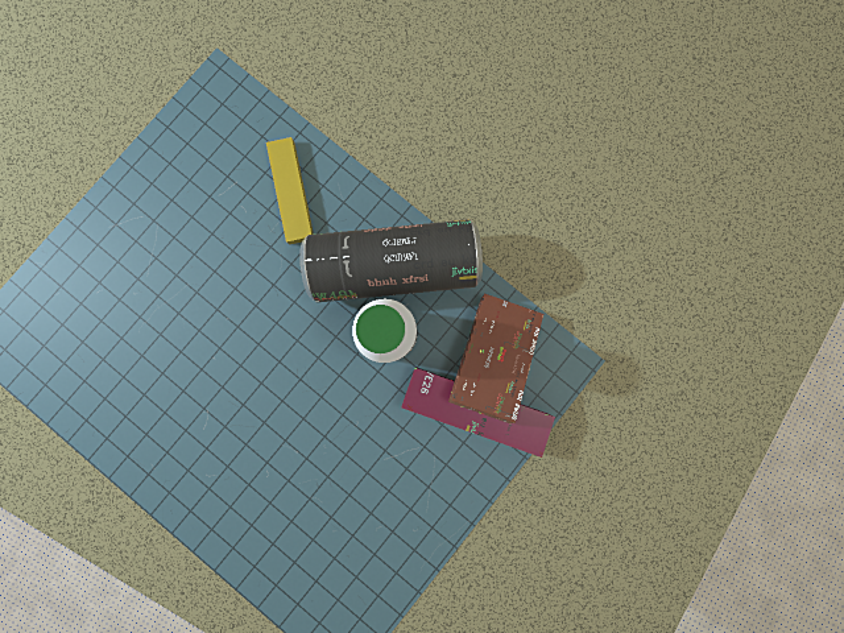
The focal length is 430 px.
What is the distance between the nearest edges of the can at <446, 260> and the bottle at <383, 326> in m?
0.007
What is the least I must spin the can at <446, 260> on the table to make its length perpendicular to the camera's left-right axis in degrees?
83
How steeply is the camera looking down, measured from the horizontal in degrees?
86
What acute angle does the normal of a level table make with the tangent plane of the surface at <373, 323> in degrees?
90
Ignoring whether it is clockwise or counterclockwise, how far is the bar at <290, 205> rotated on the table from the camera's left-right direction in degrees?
78
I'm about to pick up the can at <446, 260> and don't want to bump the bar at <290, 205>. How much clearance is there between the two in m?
0.009
